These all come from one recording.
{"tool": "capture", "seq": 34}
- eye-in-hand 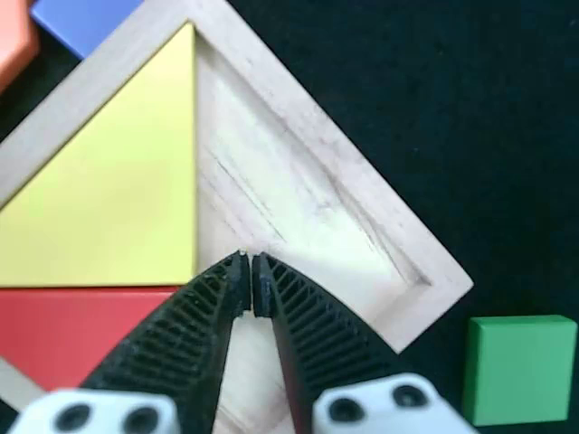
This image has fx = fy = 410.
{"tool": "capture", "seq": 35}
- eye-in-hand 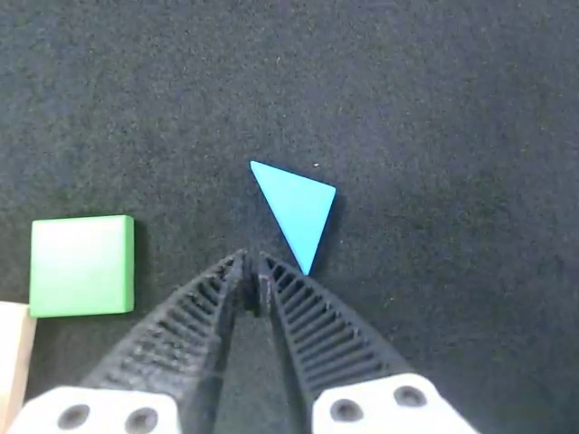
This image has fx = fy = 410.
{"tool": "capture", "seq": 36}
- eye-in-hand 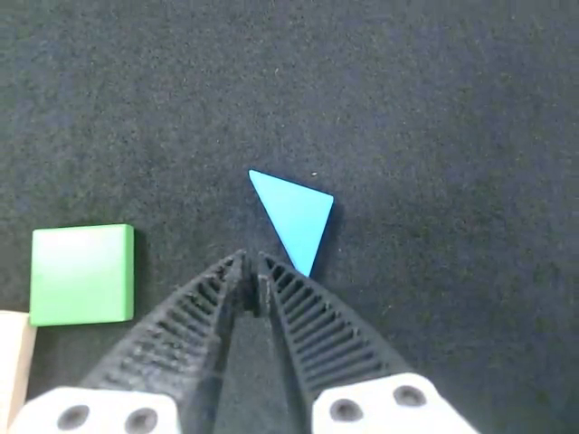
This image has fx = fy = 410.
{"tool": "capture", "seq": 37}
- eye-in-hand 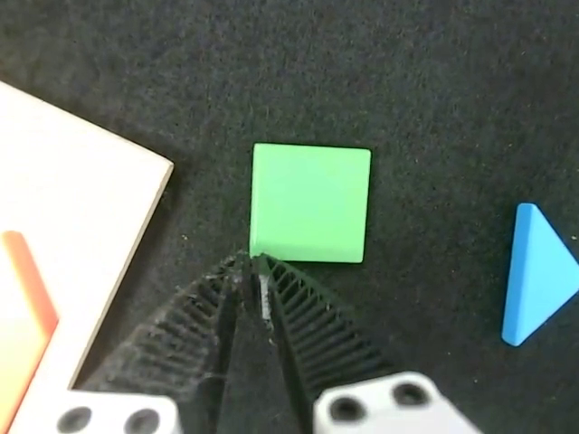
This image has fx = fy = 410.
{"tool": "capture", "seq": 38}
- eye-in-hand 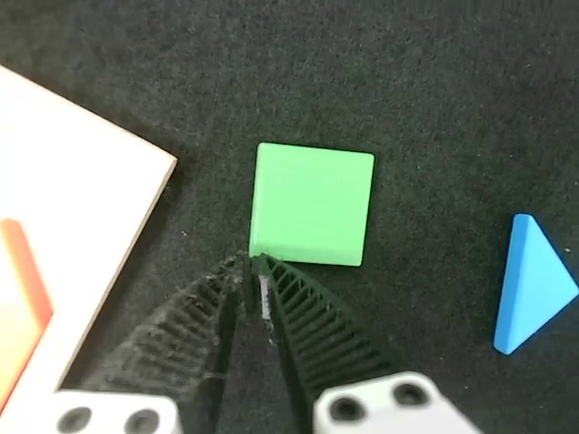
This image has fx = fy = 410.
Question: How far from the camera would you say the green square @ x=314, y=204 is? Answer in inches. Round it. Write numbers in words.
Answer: Five inches.

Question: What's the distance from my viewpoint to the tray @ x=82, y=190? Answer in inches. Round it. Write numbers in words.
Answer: Five inches.

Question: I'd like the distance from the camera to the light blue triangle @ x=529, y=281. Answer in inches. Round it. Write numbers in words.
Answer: Five inches.

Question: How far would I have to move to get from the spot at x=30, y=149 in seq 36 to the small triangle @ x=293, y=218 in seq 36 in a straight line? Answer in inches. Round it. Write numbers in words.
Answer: Four inches.

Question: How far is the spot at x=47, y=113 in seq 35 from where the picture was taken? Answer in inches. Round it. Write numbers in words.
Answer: Seven inches.

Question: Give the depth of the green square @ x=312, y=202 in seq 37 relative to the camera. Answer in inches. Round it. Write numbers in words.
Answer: Five inches.

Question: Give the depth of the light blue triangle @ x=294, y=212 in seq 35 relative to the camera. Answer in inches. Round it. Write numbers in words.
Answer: Six inches.

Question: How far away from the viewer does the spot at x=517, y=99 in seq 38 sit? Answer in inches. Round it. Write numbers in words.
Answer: Five inches.

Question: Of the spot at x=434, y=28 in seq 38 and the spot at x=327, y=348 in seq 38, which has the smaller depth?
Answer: The spot at x=327, y=348 in seq 38.

